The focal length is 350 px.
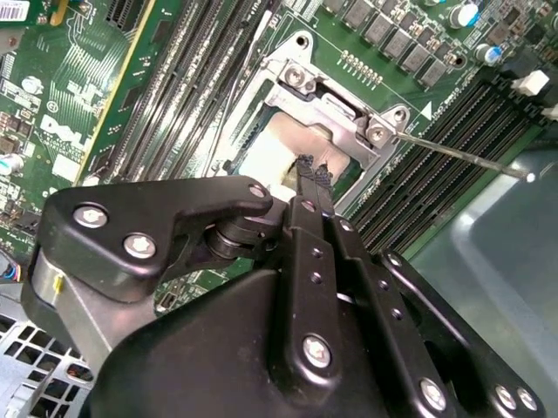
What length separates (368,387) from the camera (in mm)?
69

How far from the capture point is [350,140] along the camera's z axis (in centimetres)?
15.5

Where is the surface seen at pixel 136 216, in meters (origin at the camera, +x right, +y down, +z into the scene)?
(-0.031, 0.002, 0.076)

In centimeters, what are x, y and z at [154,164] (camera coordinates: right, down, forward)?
(-6.1, -2.1, 17.1)

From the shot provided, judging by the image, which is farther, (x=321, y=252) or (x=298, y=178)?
(x=298, y=178)

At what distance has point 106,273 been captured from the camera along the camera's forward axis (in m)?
0.065

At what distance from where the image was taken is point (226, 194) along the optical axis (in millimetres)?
103

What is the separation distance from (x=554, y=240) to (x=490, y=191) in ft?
0.147

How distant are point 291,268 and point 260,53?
105mm

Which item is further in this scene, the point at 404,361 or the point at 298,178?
the point at 298,178

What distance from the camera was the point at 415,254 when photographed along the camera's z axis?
19.8 cm

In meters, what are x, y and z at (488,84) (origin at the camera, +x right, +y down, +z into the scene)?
(0.091, -0.053, 0.147)

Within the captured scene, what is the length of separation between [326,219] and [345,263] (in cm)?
2.6

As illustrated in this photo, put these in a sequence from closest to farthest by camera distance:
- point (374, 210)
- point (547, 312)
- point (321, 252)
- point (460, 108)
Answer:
1. point (321, 252)
2. point (547, 312)
3. point (460, 108)
4. point (374, 210)

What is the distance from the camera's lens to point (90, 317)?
6.4 centimetres

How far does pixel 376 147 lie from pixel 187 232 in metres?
0.107

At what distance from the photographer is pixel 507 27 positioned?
0.143 m

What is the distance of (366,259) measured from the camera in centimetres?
10.8

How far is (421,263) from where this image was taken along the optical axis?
0.193 metres

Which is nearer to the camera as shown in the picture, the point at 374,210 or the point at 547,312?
the point at 547,312

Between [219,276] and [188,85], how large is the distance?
111 mm

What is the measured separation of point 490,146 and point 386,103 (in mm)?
56

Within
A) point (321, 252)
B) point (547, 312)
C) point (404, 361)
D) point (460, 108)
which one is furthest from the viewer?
point (460, 108)
